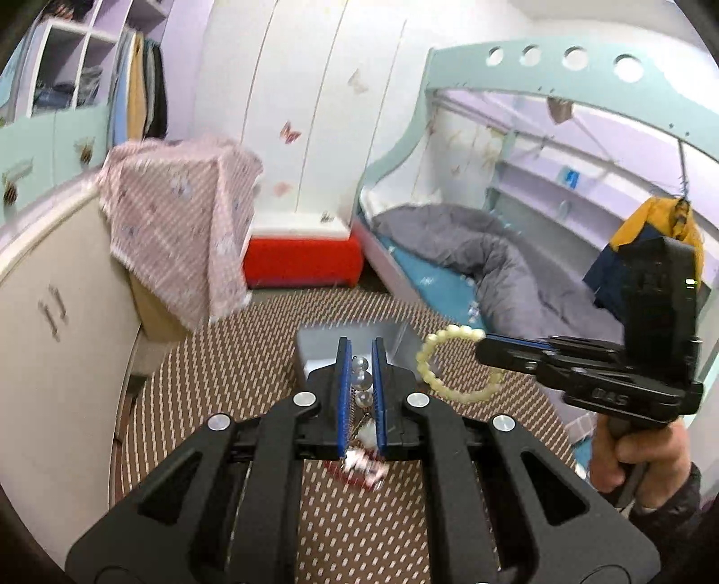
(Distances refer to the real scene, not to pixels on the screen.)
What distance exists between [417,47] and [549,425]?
76.79 inches

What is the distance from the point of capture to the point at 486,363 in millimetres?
162

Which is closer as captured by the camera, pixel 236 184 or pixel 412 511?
pixel 412 511

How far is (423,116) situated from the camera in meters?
1.544

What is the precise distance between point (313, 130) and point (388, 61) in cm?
65.0

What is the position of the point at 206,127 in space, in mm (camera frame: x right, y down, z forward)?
(-849, -830, 1196)

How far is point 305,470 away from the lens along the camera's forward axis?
0.214 m

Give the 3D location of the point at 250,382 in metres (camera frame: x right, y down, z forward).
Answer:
(-0.127, 0.121, 0.288)

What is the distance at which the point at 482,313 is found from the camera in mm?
1020

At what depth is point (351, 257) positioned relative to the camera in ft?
5.184

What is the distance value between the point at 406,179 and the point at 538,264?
1021 mm

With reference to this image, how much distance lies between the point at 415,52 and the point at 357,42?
38.3 cm

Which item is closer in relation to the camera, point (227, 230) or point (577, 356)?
point (577, 356)

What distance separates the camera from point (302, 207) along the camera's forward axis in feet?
5.502

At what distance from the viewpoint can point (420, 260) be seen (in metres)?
1.326

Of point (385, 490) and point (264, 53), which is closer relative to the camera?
point (385, 490)

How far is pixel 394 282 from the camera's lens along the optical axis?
4.291 feet
